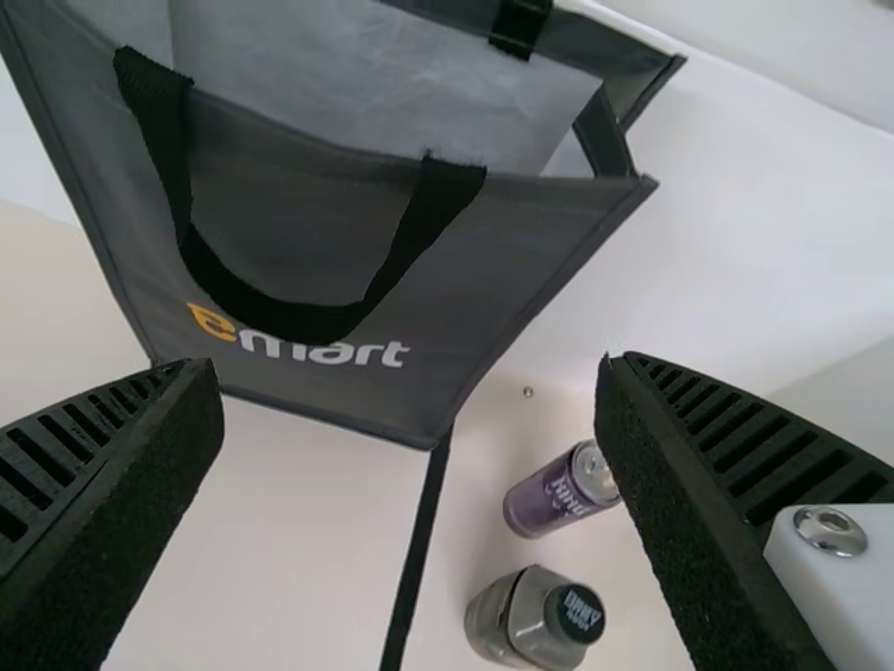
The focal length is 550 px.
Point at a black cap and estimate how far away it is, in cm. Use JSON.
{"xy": [576, 611], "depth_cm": 37.4}
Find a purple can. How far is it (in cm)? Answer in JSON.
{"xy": [573, 488], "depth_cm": 44.5}
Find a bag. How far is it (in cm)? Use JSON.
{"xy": [352, 283], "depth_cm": 29.6}
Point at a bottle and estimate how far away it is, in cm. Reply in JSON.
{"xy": [535, 618], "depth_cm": 39.2}
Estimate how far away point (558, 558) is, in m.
0.559
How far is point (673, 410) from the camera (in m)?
0.092
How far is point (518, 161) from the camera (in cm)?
37.4
